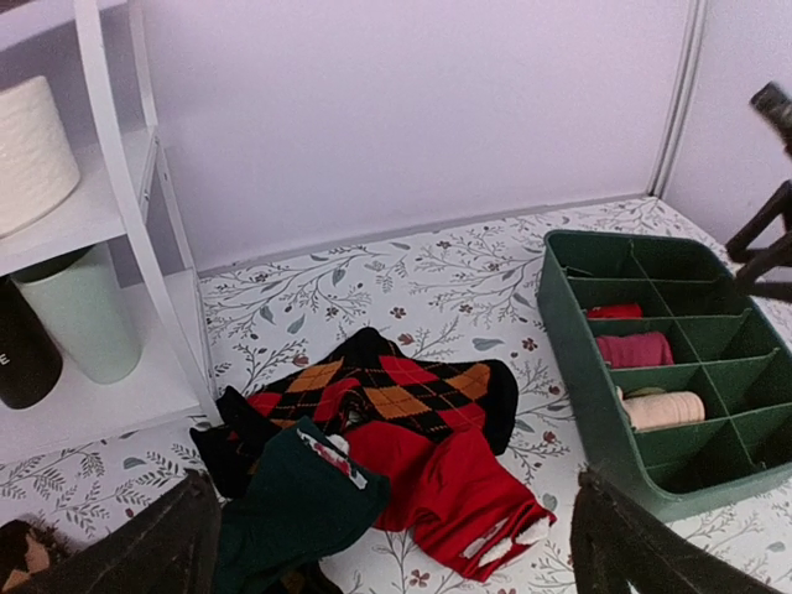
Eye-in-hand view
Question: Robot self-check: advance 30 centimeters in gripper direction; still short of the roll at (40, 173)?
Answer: No.

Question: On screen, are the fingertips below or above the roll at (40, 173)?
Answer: Below.

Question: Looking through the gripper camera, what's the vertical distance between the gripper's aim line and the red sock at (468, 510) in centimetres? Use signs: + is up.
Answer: -17

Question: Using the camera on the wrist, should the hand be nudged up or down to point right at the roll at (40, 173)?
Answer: up

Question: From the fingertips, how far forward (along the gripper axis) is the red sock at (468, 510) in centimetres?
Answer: 12

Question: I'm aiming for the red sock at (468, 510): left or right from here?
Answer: right

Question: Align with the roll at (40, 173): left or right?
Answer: left

